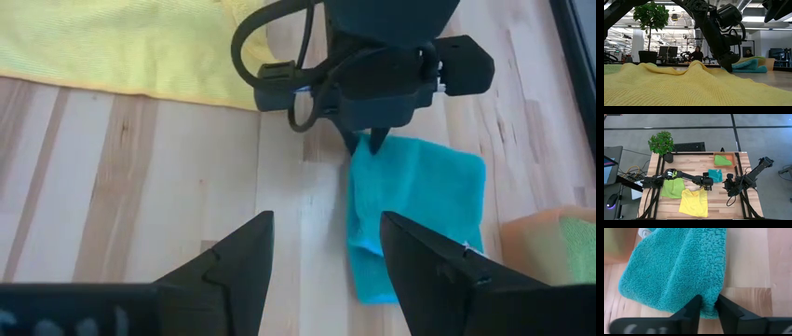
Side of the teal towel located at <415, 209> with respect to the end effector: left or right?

Right

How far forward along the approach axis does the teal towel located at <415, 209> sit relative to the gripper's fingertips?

Roughly 166 mm

